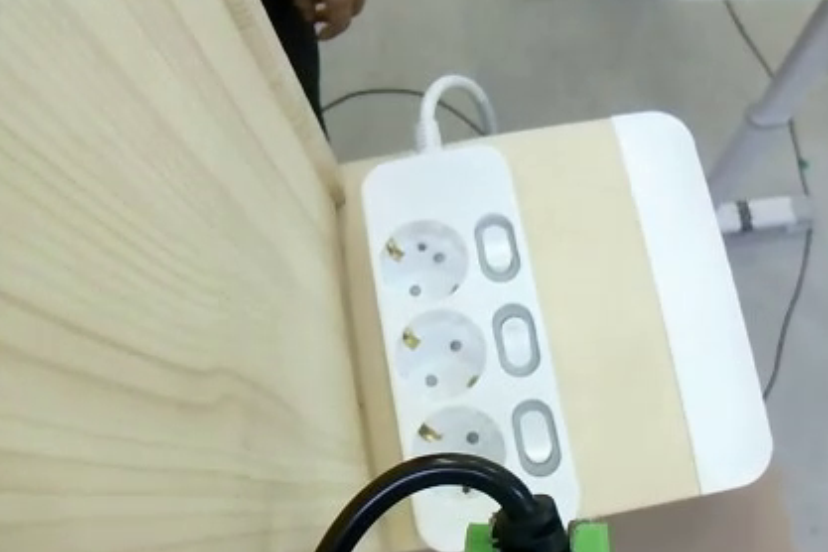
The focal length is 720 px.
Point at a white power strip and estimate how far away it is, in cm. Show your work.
Location: (457, 300)
Opposite edges: (387, 359), (543, 326)
Apparent size = sqrt((543 - 387)^2 + (359 - 326)^2) = 159 px
Physical size ≈ 6.7 cm
Depth = focal length * physical size / apparent size = 720 * 6.7 / 159 = 30.3 cm
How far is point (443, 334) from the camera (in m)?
0.30
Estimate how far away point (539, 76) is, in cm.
141.0
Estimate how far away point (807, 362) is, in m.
1.32
